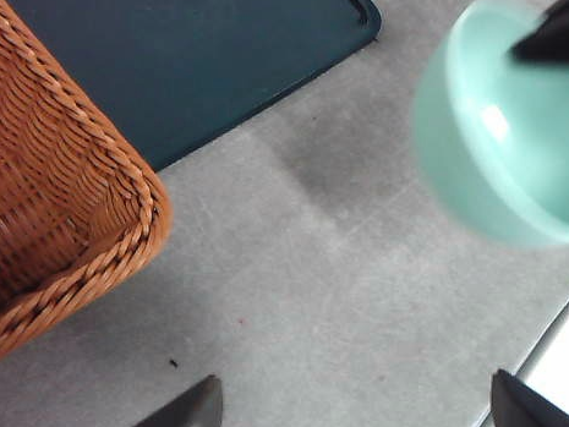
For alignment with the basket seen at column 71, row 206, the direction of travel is left.
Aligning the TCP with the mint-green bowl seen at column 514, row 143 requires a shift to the right.
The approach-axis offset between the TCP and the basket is 18.2 centimetres.
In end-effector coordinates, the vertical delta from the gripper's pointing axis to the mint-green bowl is 1.9 centimetres up.
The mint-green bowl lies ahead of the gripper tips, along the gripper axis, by 21.8 centimetres.
